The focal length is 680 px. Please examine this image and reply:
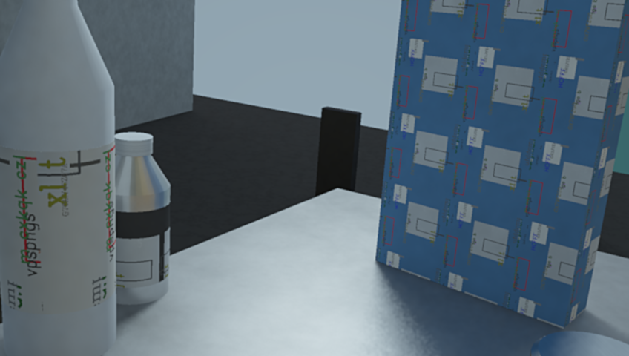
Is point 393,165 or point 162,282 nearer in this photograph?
point 162,282

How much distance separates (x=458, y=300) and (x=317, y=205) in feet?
0.910

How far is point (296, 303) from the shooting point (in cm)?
57.6

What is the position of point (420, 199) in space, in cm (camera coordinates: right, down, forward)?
(9.9, 2.0, 63.4)

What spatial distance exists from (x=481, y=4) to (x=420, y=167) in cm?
15.5

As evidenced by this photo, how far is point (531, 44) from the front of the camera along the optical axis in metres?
0.543

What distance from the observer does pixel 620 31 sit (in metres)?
0.503

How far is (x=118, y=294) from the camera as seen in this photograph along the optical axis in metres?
0.551

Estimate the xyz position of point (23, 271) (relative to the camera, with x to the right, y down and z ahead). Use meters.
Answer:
(-0.188, 0.061, 0.438)

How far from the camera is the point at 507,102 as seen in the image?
56.4cm

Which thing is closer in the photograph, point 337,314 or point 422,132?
point 337,314

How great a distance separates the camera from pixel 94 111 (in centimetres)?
42.8

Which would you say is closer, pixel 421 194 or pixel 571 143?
pixel 571 143

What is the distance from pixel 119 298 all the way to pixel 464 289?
304 mm

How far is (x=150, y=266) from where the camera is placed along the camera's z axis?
0.552 meters

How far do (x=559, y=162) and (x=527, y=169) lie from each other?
2.8cm

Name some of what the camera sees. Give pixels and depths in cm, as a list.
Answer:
- bottle [140, 222]: 53.6 cm

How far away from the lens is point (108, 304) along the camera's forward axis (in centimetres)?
47.5
